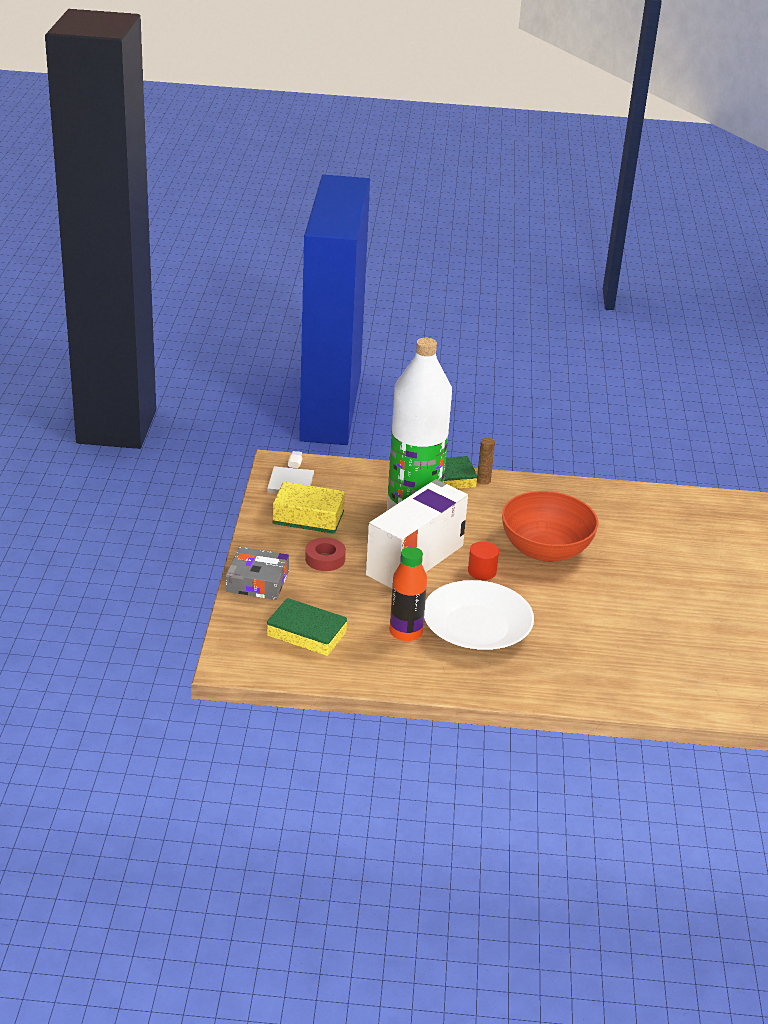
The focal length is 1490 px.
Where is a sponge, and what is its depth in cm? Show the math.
Location: (307, 626)
Edge pixels: (272, 615), (340, 637)
Apparent span = √((340 − 272)² + (637 − 615)²) = 71 px
Real span ≈ 10.3 cm
Distance from the camera = focal length × real span ÷ apparent span = 1490 × 10.3 ÷ 71 = 216.2 cm
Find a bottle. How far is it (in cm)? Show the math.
Location: (408, 596)
Edge pixels: (392, 592), (425, 595)
Apparent span = √((425 − 392)² + (595 − 592)²) = 33 px
Real span ≈ 4.8 cm
Distance from the camera = focal length × real span ÷ apparent span = 1490 × 4.8 ÷ 33 = 216.7 cm
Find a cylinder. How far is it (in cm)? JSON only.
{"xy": [485, 461], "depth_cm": 246.0}
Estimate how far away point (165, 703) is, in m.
3.244
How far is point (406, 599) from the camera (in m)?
2.095
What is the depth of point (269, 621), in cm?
211.6
